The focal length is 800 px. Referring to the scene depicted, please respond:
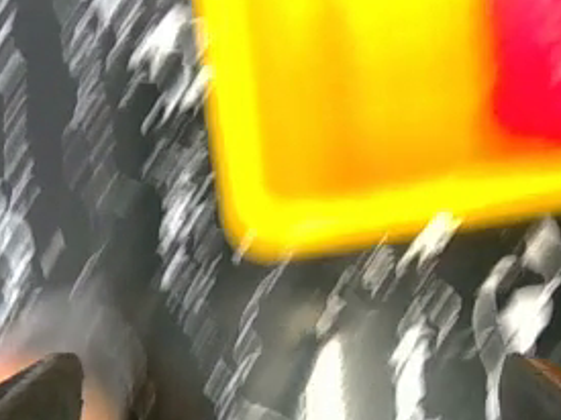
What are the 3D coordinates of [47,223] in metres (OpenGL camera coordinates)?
(-0.112, -0.007, -0.387)

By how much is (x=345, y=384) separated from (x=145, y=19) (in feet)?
0.61

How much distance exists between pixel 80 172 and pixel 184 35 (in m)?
0.08

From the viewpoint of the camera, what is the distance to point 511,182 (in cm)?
25.2

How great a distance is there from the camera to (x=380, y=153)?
1.067 feet

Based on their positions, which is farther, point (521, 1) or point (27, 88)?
point (27, 88)

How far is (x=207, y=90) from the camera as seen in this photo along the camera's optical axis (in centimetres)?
35.8

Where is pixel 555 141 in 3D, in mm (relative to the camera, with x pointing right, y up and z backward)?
(86, 21, -250)

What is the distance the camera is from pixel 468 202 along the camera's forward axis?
0.26m

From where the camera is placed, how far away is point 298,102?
12.42 inches

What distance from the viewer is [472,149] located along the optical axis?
31.1cm

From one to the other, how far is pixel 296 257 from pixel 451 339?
7.3 centimetres

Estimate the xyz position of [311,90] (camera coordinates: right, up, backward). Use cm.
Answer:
(1.2, 4.7, -32.6)

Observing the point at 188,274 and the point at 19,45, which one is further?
the point at 19,45

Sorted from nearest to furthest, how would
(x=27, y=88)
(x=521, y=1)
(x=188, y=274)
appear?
(x=521, y=1) → (x=188, y=274) → (x=27, y=88)

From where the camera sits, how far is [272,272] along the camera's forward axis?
0.34 metres

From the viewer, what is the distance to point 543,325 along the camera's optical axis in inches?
11.83

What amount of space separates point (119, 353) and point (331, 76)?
15.9 cm

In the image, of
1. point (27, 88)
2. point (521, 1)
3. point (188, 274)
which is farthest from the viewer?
point (27, 88)

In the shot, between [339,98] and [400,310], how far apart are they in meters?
0.09

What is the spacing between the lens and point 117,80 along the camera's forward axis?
0.38 meters

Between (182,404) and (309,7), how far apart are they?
0.18 m
